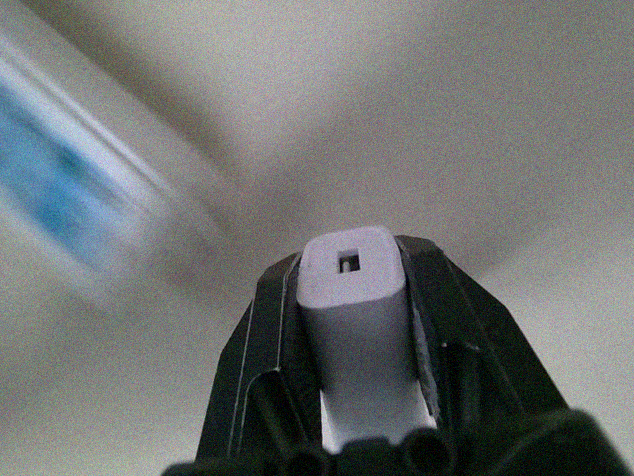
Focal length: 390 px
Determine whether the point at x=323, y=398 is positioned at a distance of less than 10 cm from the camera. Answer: yes
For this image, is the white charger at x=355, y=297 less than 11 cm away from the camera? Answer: yes
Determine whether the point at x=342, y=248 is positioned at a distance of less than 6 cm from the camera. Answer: no
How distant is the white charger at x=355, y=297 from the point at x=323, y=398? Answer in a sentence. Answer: The actual distance between the point at x=323, y=398 and the white charger at x=355, y=297 is close to 2.5 cm.
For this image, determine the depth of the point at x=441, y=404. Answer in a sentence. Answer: From the lens, the point at x=441, y=404 is about 6.4 cm away.
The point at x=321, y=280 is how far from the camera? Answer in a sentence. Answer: The camera is separated from the point at x=321, y=280 by 7.9 cm.
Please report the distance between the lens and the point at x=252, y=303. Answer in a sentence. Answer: From the viewpoint of this photo, the point at x=252, y=303 is 7.3 cm away.
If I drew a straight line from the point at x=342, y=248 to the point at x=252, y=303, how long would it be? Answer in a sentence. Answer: The 3D distance between the point at x=342, y=248 and the point at x=252, y=303 comes to 2.4 cm.
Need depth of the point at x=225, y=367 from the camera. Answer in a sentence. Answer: The camera sees the point at x=225, y=367 at a depth of 6.4 cm.
